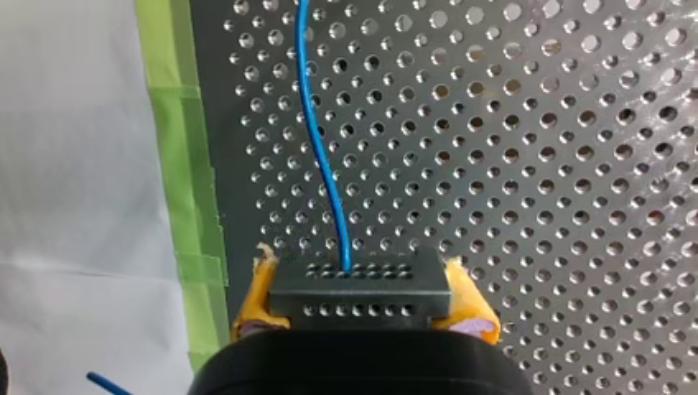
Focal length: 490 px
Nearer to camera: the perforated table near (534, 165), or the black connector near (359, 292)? The black connector.
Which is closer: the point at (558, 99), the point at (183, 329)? The point at (558, 99).
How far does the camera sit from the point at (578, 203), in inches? 11.7 inches.
